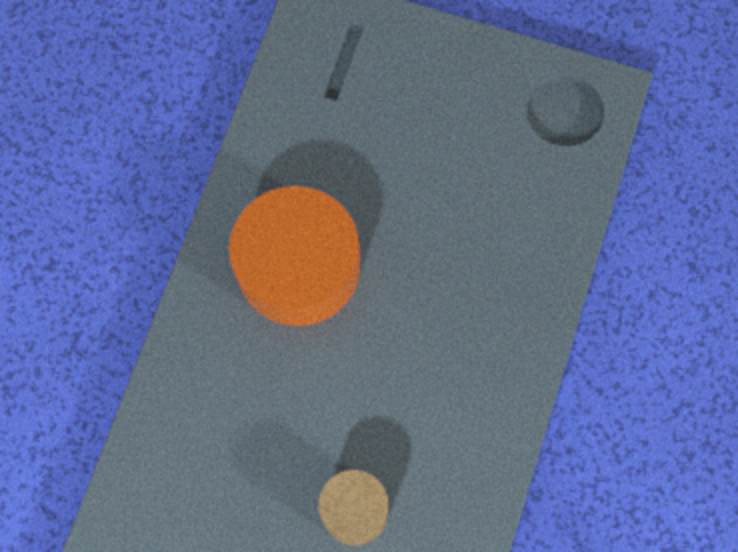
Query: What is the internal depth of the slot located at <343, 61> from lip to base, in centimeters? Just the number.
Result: 0.4
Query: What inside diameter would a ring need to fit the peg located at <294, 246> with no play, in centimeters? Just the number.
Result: 3.6
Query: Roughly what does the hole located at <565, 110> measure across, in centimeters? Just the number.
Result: 2.4
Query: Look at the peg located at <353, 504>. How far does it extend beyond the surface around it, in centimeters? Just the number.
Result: 1.6
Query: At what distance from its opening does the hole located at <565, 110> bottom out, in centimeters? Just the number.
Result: 0.4
